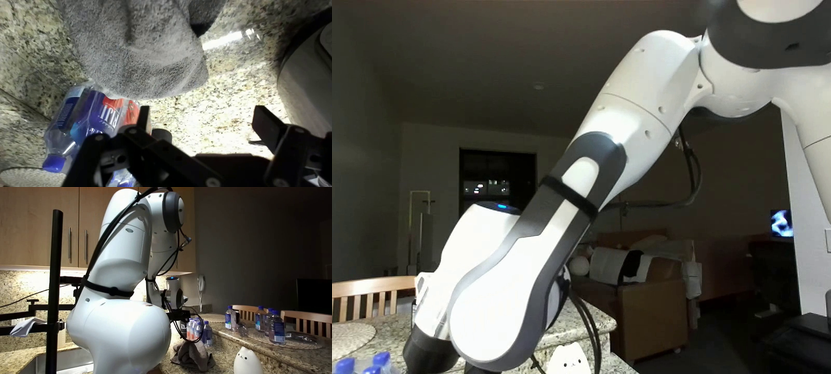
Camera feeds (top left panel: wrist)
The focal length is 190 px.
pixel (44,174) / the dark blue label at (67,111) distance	315 mm
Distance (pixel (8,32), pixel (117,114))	241 mm
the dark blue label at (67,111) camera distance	358 mm
